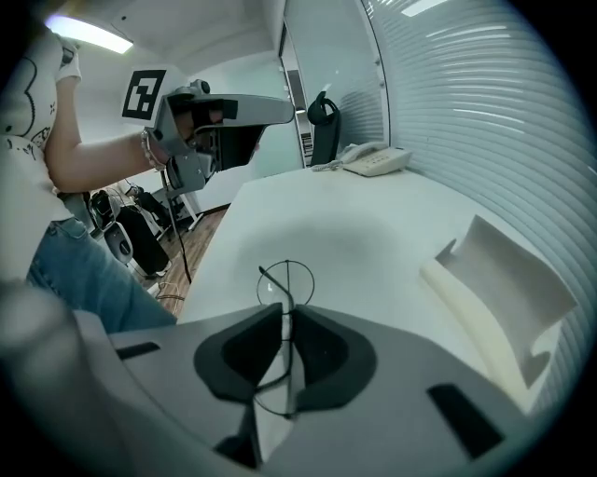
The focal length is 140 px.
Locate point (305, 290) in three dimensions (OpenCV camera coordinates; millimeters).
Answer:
(9, 55, 140)

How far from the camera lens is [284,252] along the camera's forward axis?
192mm

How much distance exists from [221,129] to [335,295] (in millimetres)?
223

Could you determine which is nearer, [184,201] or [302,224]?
[302,224]

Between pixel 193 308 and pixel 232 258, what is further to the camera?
pixel 232 258

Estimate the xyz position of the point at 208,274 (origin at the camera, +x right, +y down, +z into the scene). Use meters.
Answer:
(-0.127, 0.054, 0.180)

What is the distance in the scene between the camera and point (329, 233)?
0.675ft

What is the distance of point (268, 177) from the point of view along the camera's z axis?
586 millimetres

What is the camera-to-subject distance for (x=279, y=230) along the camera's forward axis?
0.774 ft

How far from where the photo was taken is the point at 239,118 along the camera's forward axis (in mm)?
105

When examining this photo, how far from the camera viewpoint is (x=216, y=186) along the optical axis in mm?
2273

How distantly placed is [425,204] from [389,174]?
20.8 cm

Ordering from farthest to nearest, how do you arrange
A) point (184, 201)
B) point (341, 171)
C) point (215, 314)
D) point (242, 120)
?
1. point (184, 201)
2. point (341, 171)
3. point (215, 314)
4. point (242, 120)

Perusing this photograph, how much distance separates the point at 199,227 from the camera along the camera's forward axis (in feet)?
7.139

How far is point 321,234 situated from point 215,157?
0.178 metres

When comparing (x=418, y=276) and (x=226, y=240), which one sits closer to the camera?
(x=418, y=276)

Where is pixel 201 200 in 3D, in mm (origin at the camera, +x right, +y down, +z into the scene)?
(-1845, -706, 2378)

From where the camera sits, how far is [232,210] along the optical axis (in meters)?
0.355

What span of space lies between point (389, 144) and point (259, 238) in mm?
618

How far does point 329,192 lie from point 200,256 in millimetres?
1770

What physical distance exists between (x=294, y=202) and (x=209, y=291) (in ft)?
0.787

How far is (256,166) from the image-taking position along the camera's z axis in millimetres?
2123

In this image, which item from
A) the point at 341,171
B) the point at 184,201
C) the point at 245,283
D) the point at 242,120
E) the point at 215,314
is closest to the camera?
the point at 242,120
